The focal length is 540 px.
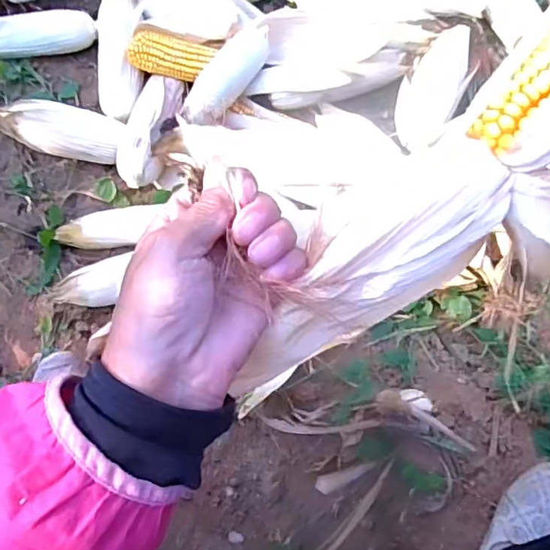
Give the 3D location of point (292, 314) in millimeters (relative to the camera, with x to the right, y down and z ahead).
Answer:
(9, 21, 286)

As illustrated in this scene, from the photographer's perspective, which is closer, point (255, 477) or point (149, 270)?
point (149, 270)

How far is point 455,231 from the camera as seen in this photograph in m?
0.28

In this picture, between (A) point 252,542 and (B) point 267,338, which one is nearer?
(B) point 267,338

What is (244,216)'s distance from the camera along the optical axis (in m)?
0.26

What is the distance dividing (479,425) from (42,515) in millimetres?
562

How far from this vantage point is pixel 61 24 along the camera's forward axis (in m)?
0.81

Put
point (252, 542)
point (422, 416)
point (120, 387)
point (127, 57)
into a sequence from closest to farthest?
1. point (120, 387)
2. point (422, 416)
3. point (252, 542)
4. point (127, 57)

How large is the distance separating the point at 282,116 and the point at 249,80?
0.217 ft

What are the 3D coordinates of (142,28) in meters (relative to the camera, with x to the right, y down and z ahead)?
(-0.184, -0.343, 0.745)

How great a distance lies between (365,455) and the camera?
667 mm

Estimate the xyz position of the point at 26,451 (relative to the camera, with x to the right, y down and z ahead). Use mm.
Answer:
(-103, 73, 217)

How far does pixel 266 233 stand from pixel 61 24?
0.73 metres

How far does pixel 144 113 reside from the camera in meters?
0.73

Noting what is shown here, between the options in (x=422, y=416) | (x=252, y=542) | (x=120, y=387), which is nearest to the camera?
(x=120, y=387)

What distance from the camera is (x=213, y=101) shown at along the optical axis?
720 mm

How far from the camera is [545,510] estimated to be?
1.930 feet

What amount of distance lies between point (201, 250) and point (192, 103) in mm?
528

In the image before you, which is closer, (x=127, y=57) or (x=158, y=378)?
(x=158, y=378)

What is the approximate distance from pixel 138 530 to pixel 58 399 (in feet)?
0.22

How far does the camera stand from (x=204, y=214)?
250mm

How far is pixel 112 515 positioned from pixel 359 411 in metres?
0.45

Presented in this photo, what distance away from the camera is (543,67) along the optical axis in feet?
0.88
